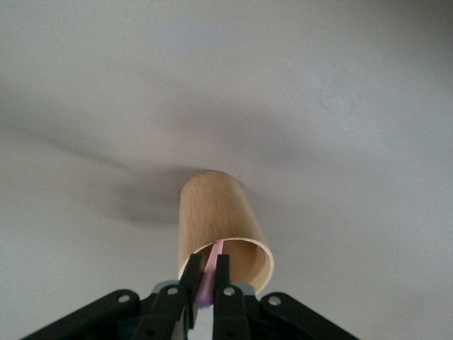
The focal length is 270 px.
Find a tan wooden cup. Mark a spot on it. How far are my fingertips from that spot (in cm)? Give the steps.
Where the fingertips would meet: at (210, 270), depth ≈ 16.4 cm
Tan wooden cup: at (216, 212), depth ≈ 24.4 cm
Forward = object depth − fingertip depth = 24.4 − 16.4 = 8.0 cm
Right of the fingertips ≈ 0.0 cm
Down from the fingertips ≈ -2.3 cm
Total distance = √(forward² + right² + down²) = √(8.0² + 0.0² + (-2.3)²) = 8.3 cm
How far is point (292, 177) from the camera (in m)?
0.351
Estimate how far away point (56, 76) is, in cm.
26.0
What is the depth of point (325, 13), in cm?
27.6
